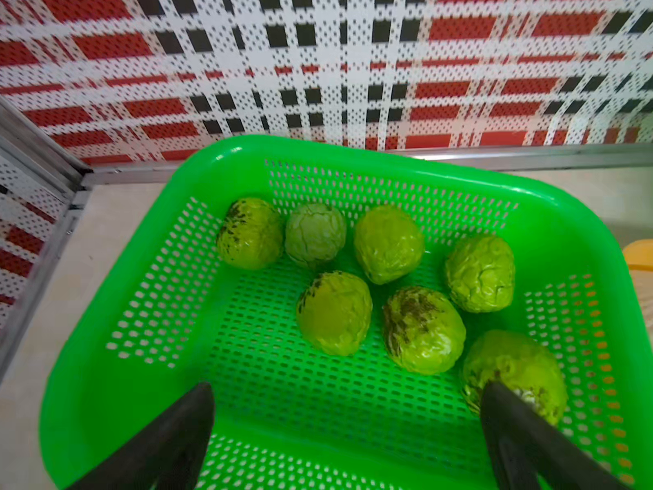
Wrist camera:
Q1. is the point at [82, 41] nearer to camera compared to the point at [652, 396]
A1. Nope.

Q2. From where this photo was taken, how far away is the point at [240, 383]? Report lengths in cm.
A2. 26.0 centimetres.

Q3. Tell me the distance from the camera to the point at [433, 85]. Report lengths in cm.
A3. 33.7 centimetres.

Q4. In the actual world, the point at [652, 396] is how far from the point at [177, 472]? Report lengths in cm.
A4. 25.4 centimetres.

